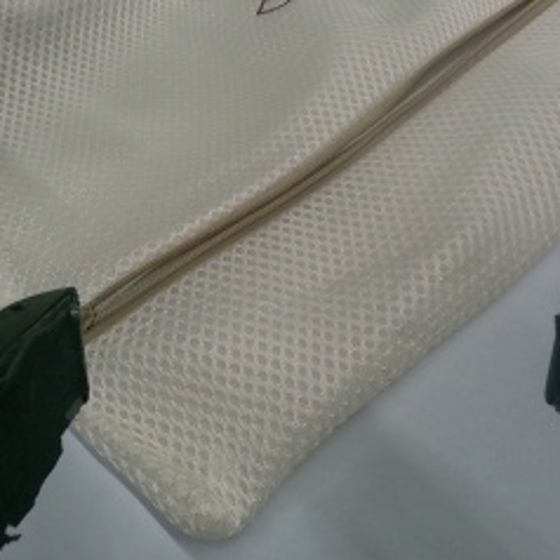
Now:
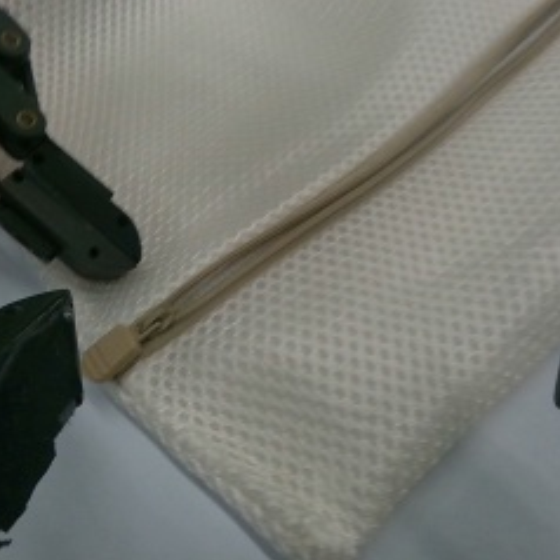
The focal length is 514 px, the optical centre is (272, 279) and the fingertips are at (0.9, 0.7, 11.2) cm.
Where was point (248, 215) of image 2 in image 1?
[168, 228]
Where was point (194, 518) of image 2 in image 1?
[101, 498]
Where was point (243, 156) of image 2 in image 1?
[170, 178]
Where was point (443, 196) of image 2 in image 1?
[343, 215]
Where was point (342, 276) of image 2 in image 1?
[246, 283]
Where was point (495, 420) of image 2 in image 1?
[379, 407]
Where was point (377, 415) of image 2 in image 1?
[266, 403]
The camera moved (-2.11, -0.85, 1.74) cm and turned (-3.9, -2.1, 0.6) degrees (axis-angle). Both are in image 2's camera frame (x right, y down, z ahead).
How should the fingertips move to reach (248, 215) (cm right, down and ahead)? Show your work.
Same point in image 1: (168, 228)
Lens distortion: small
Corrected for the turn = (168, 228) rotated by (3.9, 2.1, -0.6) degrees = (186, 194)
Disparity in x = 186 - 248 = -62 px
Pixels from centre = 186 - 272 = -86 px
Depth = (focal length * move right - pixels from centre * move ahead) / disparity = (514 * (-2.11) - (-86) * 1.74) / (-62) = (-1084.54 - (-149.64)) / (-62) = -934.9 / (-62) = 15.1 cm
Right of the camera = (x - centre x) * depth / focal length = (248 - 272) * 15.1 / 514 = -0.7 cm
Down from the camera = (y - centre y) * depth / focal length = (215 - 279) * 15.1 / 514 = -1.9 cm
Offset = (right, down, depth) - fingertips = (-0.7, -1.9, 15.1) - (0.9, 0.7, 11.2) = (-1.6, -2.6, 3.9) cm
Between the fingers? no
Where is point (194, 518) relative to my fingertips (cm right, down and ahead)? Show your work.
Same point in image 1: (101, 498)
Lens distortion: small
Corrected for the turn = (101, 498) rotated by (3.9, 2.1, -0.6) degrees = (128, 457)
Disparity in x = 128 - 194 = -66 px
Pixels from centre = 128 - 272 = -144 px
Depth = (focal length * move right - pixels from centre * move ahead) / disparity = (514 * (-2.11) - (-144) * 1.74) / (-66) = (-1084.54 - (-250.56)) / (-66) = -833.98 / (-66) = 12.6 cm
Right of the camera = (x - centre x) * depth / focal length = (194 - 272) * 12.6 / 514 = -1.9 cm
Down from the camera = (y - centre y) * depth / focal length = (518 - 279) * 12.6 / 514 = 5.9 cm
Offset = (right, down, depth) - fingertips = (-1.9, 5.9, 12.6) - (0.9, 0.7, 11.2) = (-2.8, 5.2, 1.4) cm
Between the fingers? no
